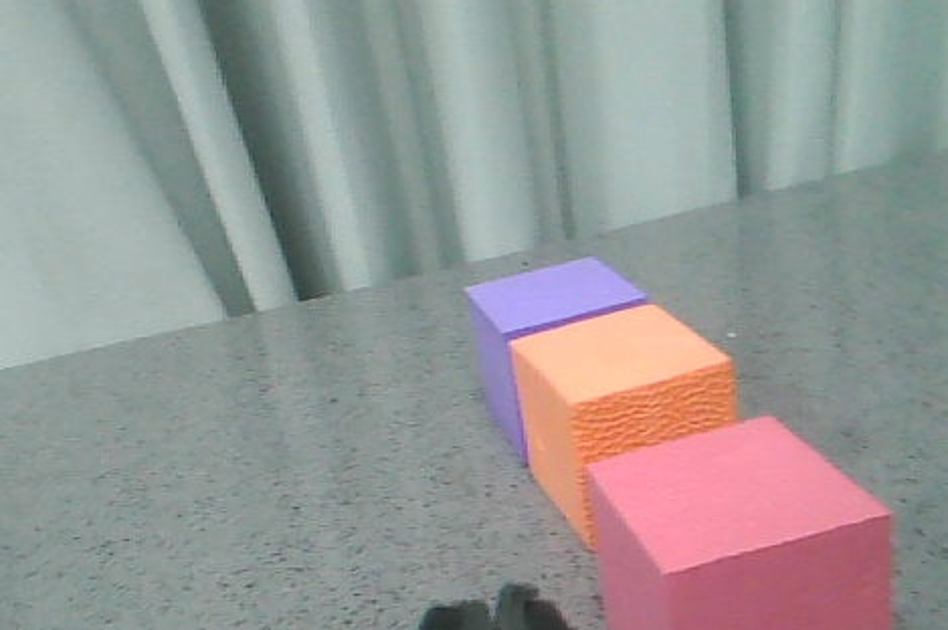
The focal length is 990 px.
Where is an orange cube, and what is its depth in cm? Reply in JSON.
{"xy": [627, 380], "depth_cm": 32.6}
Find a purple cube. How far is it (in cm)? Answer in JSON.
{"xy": [518, 305], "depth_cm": 40.4}
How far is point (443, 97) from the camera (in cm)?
61.9
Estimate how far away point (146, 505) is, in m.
0.430
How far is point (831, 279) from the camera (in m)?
0.524
